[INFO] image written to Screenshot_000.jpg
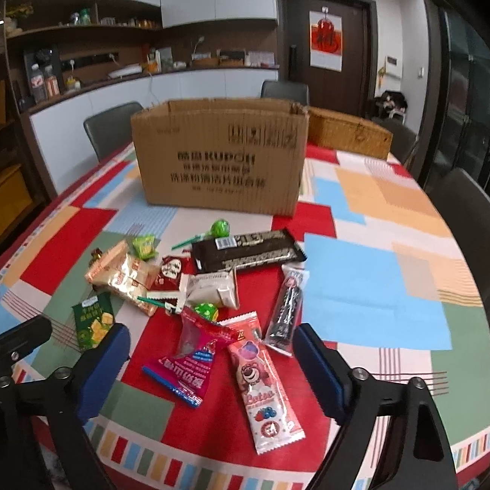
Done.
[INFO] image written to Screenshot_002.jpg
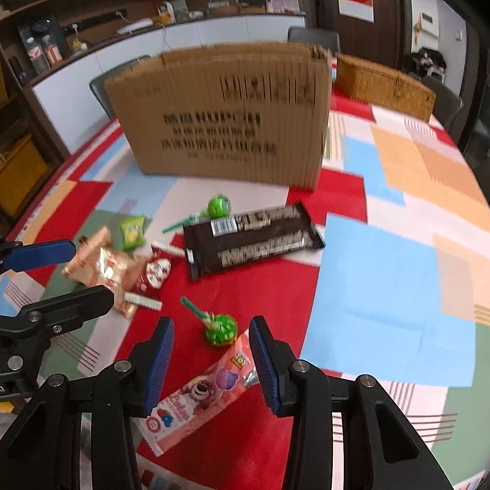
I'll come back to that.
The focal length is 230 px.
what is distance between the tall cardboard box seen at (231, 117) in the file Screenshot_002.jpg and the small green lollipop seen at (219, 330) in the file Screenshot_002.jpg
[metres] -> Best guess: 0.189 meters.
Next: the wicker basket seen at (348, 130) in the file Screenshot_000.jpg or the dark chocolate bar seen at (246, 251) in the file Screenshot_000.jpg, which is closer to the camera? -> It looks like the dark chocolate bar is nearer.
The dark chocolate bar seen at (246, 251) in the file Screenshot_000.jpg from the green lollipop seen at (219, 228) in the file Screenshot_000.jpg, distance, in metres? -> Estimated: 0.047 meters.
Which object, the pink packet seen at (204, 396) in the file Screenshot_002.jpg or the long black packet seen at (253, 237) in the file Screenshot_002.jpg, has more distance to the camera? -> The long black packet is deeper.
